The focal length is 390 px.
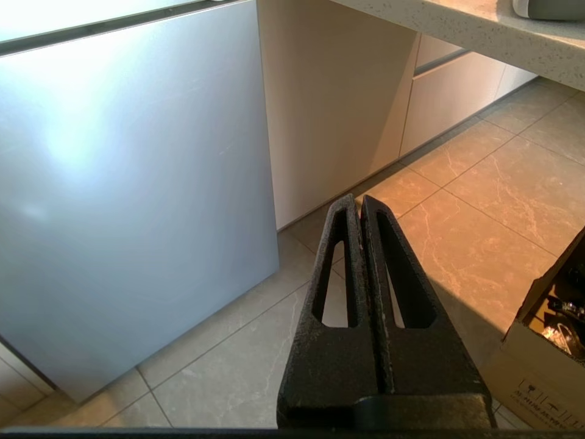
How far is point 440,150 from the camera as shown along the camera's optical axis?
161.1cm

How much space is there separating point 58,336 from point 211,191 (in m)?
0.416

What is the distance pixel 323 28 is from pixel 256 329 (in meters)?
0.787

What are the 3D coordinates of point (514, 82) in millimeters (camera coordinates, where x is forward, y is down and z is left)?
(1751, -644, -1044)

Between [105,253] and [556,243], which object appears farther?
[556,243]

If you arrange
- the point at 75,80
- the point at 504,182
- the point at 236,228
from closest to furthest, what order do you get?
the point at 75,80 < the point at 236,228 < the point at 504,182

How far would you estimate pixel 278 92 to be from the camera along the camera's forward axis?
3.025 ft

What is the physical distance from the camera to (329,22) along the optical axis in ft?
2.956

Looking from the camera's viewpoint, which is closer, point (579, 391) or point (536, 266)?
point (579, 391)

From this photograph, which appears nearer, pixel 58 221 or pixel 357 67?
pixel 58 221

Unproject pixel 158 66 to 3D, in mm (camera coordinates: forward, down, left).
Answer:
(646, -246, 213)

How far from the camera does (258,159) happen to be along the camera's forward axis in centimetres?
89.6

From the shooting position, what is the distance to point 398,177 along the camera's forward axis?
1506 millimetres

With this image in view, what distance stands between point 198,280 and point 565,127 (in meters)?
1.743

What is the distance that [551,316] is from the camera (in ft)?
3.285

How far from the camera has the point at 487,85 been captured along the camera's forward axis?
1.589m

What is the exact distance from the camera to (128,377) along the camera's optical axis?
1024 millimetres

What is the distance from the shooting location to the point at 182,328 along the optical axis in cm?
105.2

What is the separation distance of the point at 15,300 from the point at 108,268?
0.501 feet

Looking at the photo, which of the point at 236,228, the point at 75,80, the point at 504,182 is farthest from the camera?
the point at 504,182

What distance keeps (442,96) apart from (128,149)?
1.144 metres

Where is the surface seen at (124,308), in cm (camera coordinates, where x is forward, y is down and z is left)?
(88.3, 19.5, 36.5)

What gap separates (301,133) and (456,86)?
75.1 centimetres
